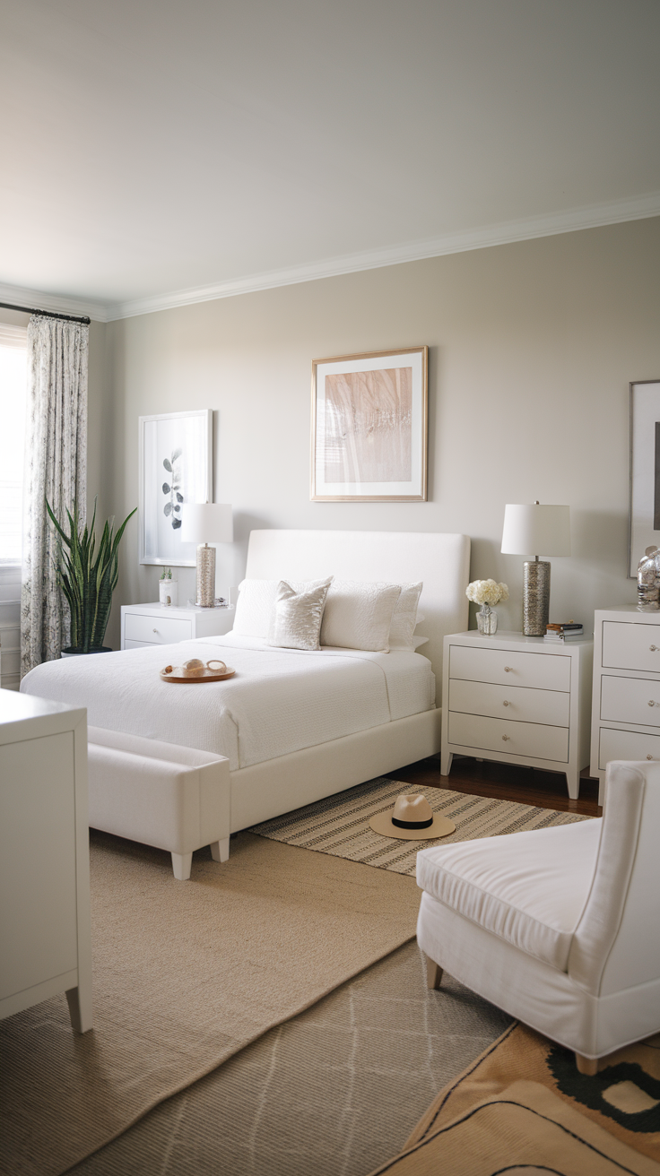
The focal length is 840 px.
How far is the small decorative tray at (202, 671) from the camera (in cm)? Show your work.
Opposite edges: (159, 673), (234, 670)
Actual size ≈ 29.8 cm
Size in the image = √((234 - 159)² + (673 - 670)²) = 75 px
Distance = focal length × actual size / size in the image = 840 × 29.8 / 75 = 333.8 cm
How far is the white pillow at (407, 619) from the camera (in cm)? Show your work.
Opposite edges: (410, 583), (399, 647)
Actual size ≈ 33.2 cm
Size in the image = √((410 - 399)² + (647 - 583)²) = 65 px
Distance = focal length × actual size / size in the image = 840 × 33.2 / 65 = 429.0 cm
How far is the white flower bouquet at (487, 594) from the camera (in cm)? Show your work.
Opposite edges: (465, 592), (508, 592)
Actual size ≈ 20.9 cm
Size in the image = 508 - 465 = 43 px
Distance = focal length × actual size / size in the image = 840 × 20.9 / 43 = 408.3 cm
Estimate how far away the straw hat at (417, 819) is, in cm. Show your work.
Opposite edges: (369, 824), (455, 824)
Actual size ≈ 33.0 cm
Size in the image = 455 - 369 = 86 px
Distance = focal length × actual size / size in the image = 840 × 33.0 / 86 = 322.3 cm
